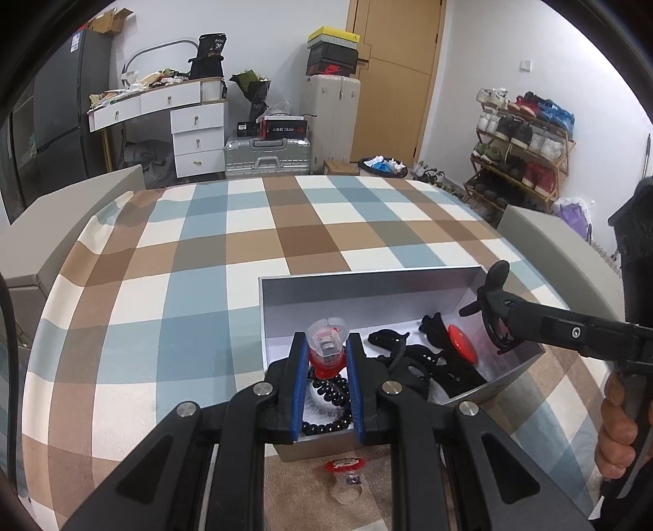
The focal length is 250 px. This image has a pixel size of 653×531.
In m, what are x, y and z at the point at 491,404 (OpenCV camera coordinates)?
(0.137, 0.104, 0.157)

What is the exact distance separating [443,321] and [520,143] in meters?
1.42

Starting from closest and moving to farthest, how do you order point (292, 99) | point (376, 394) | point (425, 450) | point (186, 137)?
point (425, 450) → point (376, 394) → point (186, 137) → point (292, 99)

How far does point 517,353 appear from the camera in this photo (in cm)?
14.6

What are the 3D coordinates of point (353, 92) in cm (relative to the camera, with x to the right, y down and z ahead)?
(16.3, -114.7, 123.4)

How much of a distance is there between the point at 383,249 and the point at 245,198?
23.0 centimetres

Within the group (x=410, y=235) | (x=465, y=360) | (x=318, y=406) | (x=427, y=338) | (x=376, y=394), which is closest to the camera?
(x=376, y=394)

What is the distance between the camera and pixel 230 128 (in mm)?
1413

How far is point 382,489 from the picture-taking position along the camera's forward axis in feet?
0.37

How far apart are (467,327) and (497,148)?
166.1cm

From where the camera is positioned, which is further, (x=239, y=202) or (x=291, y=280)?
(x=239, y=202)

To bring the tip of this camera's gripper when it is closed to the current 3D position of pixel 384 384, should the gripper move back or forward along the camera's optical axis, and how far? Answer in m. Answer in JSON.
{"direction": "back", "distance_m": 0.052}

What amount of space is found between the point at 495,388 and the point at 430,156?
8.049 ft

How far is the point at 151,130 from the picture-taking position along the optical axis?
130.4 cm

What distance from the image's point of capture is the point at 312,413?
147 millimetres

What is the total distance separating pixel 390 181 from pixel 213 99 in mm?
1340

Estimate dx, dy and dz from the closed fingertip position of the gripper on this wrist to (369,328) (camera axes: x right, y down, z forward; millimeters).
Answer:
(36, 6, 71)

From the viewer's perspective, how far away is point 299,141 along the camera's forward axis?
1.21 meters

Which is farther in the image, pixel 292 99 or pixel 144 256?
pixel 292 99

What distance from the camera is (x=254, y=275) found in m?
0.24

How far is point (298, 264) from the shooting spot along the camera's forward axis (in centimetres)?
26.3

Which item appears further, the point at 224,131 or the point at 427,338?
the point at 224,131

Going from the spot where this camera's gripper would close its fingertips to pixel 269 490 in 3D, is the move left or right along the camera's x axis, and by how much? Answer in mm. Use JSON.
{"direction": "left", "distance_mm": 33}

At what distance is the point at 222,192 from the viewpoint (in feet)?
1.26

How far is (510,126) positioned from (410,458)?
1.62m

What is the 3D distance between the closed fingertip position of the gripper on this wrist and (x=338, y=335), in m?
0.02

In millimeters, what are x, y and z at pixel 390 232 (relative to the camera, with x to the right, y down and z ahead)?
(89, -65, 337)
